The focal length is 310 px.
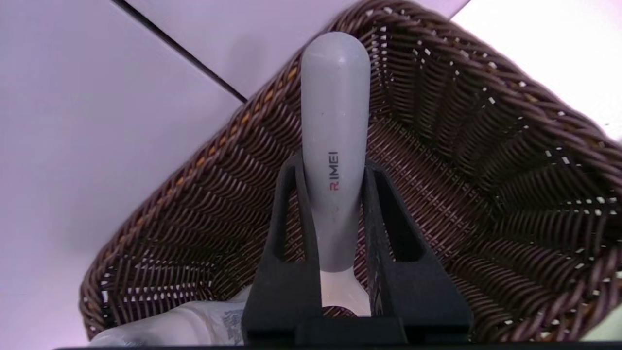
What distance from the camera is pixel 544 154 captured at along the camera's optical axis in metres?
0.155

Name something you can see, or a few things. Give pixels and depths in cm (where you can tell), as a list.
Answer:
- peeler [335, 145]: 11.2 cm
- white bottle [184, 326]

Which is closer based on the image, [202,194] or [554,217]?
[554,217]

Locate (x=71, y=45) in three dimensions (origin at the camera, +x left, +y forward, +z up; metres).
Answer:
(0.097, 0.126, 0.053)

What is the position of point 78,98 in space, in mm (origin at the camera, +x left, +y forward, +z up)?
(107, 143, 36)

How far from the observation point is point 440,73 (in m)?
0.183

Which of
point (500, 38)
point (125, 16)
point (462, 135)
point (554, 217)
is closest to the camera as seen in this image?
point (125, 16)

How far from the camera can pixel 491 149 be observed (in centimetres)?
19.0

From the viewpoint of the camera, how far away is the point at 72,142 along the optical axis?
15.6 centimetres

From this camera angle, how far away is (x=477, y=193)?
0.768 ft

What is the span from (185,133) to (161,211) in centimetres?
5.5

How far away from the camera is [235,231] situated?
0.875 feet

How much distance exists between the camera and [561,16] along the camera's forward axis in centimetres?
25.3

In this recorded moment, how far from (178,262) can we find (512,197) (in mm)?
249

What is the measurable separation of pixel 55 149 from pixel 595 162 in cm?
25.3

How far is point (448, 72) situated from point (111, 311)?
27.1 cm

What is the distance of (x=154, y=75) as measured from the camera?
15.6 centimetres

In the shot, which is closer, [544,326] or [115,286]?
[544,326]
